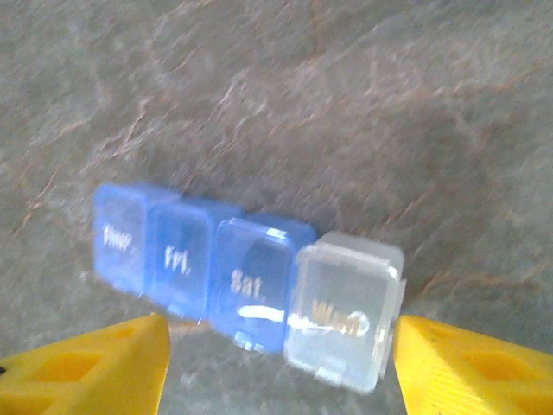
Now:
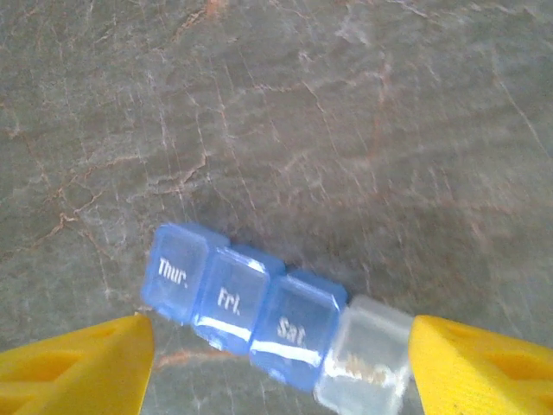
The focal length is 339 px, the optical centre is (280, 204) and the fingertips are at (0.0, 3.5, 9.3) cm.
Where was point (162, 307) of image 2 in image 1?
[118, 279]
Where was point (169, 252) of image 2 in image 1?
[112, 217]
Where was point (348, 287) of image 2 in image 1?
[316, 225]
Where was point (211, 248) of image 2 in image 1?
[150, 204]
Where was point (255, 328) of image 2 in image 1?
[209, 287]
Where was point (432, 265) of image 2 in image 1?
[412, 180]
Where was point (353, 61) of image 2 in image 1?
out of view
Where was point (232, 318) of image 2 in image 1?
[184, 279]
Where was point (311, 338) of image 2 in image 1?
[270, 289]
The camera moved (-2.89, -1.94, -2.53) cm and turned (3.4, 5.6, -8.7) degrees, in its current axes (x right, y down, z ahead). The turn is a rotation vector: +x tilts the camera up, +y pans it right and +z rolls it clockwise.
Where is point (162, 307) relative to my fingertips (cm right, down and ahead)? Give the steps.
In image 1: (118, 279)
Lens distortion: small
With the camera's turn undone = (118, 279) rotated by (-3.4, -5.6, 8.7) degrees = (61, 275)
Disparity in x = 61 - 162 = -101 px
Pixels from centre = 61 - 280 = -219 px
Depth = (focal length * move right - pixels from centre * move ahead) / disparity = (339 * (-2.89) - (-219) * (-2.53)) / (-101) = (-979.71 - 554.07) / (-101) = -1533.78 / (-101) = 15.2 cm
Right of the camera = (x - centre x) * depth / focal length = (162 - 280) * 15.2 / 339 = -5.3 cm
Down from the camera = (y - centre y) * depth / focal length = (307 - 204) * 15.2 / 339 = 4.6 cm
Offset = (right, down, depth) - fingertips = (-5.3, 4.6, 15.2) - (0.0, 3.5, 9.3) = (-5.3, 1.1, 5.9) cm
Between the fingers? no
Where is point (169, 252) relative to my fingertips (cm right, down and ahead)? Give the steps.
In image 1: (112, 217)
Lens distortion: small
With the camera's turn undone = (112, 217) rotated by (-3.4, -5.6, 8.7) degrees = (67, 209)
Disparity in x = 67 - 169 = -102 px
Pixels from centre = 67 - 280 = -213 px
Depth = (focal length * move right - pixels from centre * move ahead) / disparity = (339 * (-2.89) - (-213) * (-2.53)) / (-102) = (-979.71 - 538.89) / (-102) = -1518.6 / (-102) = 14.9 cm
Right of the camera = (x - centre x) * depth / focal length = (169 - 280) * 14.9 / 339 = -4.9 cm
Down from the camera = (y - centre y) * depth / focal length = (252 - 204) * 14.9 / 339 = 2.1 cm
Offset = (right, down, depth) - fingertips = (-4.9, 2.1, 14.9) - (0.0, 3.5, 9.3) = (-4.9, -1.4, 5.6) cm
Between the fingers? no
